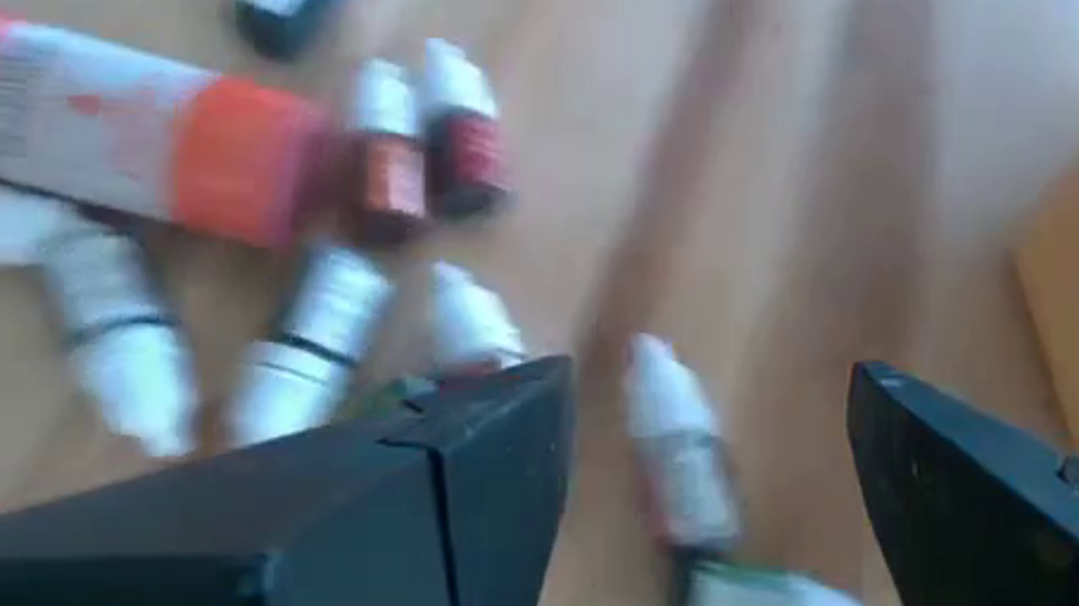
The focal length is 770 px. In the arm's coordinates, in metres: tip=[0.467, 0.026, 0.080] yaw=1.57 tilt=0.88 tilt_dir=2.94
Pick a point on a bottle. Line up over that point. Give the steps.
Bottle: pixel (305, 362)
Where the gripper would land: (613, 499)
Gap right in the picture ~ -0.069 m
Gap up in the picture ~ 0.021 m
Picture right, in the arm's axes = (cos(yaw), sin(yaw)) = (cos(1.57), sin(1.57)) = (0.001, 1.000)
Picture up, in the arm's axes = (-sin(yaw), cos(yaw)) = (-1.000, 0.001)
Move = gap right * picture right + gap up * picture up = -0.069 * (0.001, 1.000) + 0.021 * (-1.000, 0.001) = (-0.021, -0.069) m
Goal = tip + move = (0.467, 0.026) + (-0.021, -0.069) = (0.446, -0.043) m
Distance to move = sqrt((-0.021)**2 + (-0.069)**2) = 0.072 m
Already lined up (within 0.02 m)? 0.072 >= 0.02, so no
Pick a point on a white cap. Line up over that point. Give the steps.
White cap: pixel (129, 362)
Where the gripper would land: (613, 499)
Gap right in the picture ~ -0.101 m
Gap up in the picture ~ 0.018 m
Picture right, in the arm's axes = (cos(yaw), sin(yaw)) = (cos(1.57), sin(1.57)) = (0.001, 1.000)
Picture up, in the arm's axes = (-sin(yaw), cos(yaw)) = (-1.000, 0.001)
Move = gap right * picture right + gap up * picture up = -0.101 * (0.001, 1.000) + 0.018 * (-1.000, 0.001) = (-0.018, -0.101) m
Goal = tip + move = (0.467, 0.026) + (-0.018, -0.101) = (0.449, -0.075) m
Distance to move = sqrt((-0.018)**2 + (-0.101)**2) = 0.103 m
Already lined up (within 0.02 m)? 0.103 >= 0.02, so no
